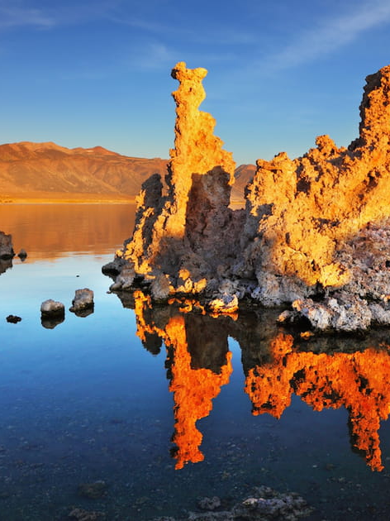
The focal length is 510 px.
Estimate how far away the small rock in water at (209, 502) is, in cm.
757.0
